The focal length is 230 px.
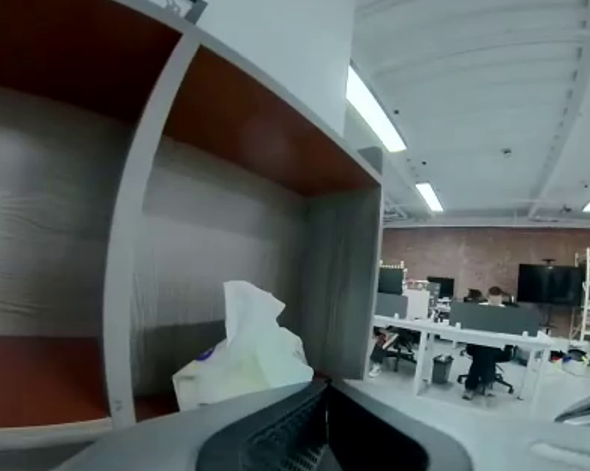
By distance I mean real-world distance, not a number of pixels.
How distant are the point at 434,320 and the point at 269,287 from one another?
2.172m

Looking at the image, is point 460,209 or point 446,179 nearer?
point 446,179

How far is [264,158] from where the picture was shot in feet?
0.845

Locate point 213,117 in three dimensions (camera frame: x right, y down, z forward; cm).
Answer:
(-7.2, -10.3, 19.0)

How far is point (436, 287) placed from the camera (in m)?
2.023

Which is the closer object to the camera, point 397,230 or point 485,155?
point 485,155

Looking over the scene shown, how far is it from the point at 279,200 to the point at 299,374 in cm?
23.2

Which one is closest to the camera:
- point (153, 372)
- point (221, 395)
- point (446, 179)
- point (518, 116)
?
point (221, 395)

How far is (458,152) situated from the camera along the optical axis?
7.859 ft

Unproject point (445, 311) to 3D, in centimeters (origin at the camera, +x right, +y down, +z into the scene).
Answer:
(148.0, 72.8, 185.1)

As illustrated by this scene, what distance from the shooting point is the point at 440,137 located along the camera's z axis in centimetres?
225.3

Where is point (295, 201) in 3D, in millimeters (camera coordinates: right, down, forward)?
(0, -52, 352)

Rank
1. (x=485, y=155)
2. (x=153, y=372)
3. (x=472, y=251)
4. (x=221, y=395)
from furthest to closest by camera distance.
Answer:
(x=472, y=251)
(x=485, y=155)
(x=153, y=372)
(x=221, y=395)

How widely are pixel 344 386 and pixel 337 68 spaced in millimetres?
586

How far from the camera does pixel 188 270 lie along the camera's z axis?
23.4 centimetres

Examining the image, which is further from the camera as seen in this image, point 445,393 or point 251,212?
point 445,393

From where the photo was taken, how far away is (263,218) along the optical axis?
310 millimetres

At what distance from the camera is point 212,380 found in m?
0.152

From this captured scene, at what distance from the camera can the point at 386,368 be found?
2.377 meters

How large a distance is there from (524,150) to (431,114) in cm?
134.1

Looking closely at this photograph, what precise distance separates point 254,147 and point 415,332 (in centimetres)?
289.5

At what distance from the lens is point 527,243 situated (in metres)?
2.843

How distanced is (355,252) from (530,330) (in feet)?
7.039
